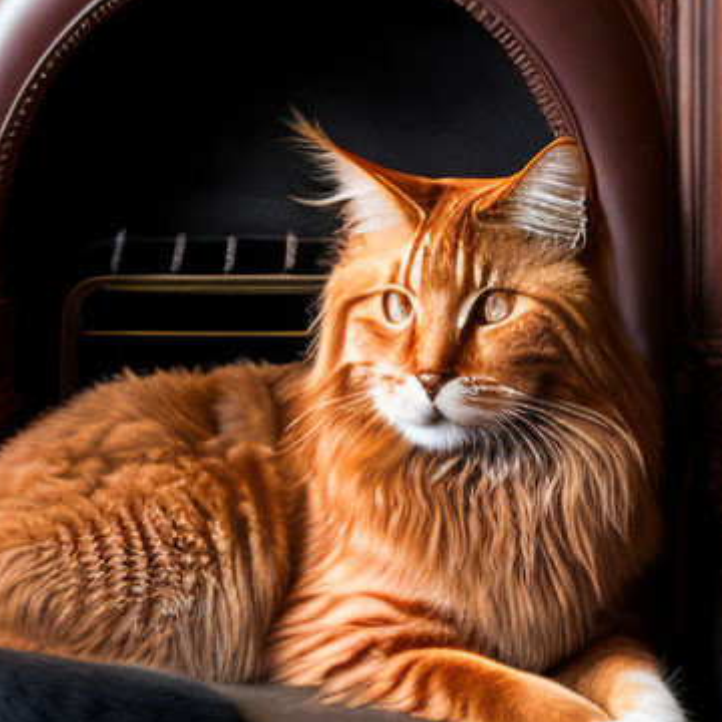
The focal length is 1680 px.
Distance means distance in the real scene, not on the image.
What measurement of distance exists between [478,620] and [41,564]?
1.82ft

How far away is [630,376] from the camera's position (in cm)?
217

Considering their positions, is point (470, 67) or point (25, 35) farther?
point (470, 67)

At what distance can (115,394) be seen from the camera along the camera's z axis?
234cm

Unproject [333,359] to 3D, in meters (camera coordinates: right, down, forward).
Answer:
(-0.04, 0.00, 2.20)

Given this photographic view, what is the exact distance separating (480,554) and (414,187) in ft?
1.57

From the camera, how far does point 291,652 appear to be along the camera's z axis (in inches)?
86.4

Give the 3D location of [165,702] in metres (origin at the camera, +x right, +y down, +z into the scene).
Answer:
(-0.23, 0.41, 2.00)

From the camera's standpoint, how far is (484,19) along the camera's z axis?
226 centimetres

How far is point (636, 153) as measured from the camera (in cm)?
223

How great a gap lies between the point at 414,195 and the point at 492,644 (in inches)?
22.9

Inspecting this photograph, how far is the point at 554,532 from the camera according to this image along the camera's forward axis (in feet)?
6.98

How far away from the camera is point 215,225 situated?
2.71 metres

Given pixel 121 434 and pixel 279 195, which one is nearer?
pixel 121 434

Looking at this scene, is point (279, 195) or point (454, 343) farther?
point (279, 195)

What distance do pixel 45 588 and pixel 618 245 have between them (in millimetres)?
866

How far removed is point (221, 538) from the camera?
2172 millimetres

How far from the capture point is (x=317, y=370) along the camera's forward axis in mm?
2227

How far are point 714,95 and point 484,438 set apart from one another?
0.55m

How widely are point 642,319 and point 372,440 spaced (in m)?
0.40

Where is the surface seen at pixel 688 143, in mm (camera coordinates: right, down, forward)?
(432, -288, 2238)
